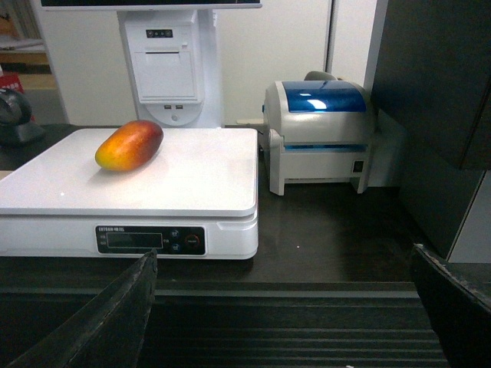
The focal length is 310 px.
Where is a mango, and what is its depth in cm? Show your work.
Position in the image: (130, 146)
Edge pixels: (115, 131), (145, 163)
Size in the image = √((145 − 115)² + (163 − 131)²) = 44 px
Physical size ≈ 6.0 cm
Distance from the camera = focal length × physical size / size in the image = 310 × 6.0 / 44 = 42.3 cm
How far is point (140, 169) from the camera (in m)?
0.446
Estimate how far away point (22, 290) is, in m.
0.378
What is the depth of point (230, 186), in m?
0.404
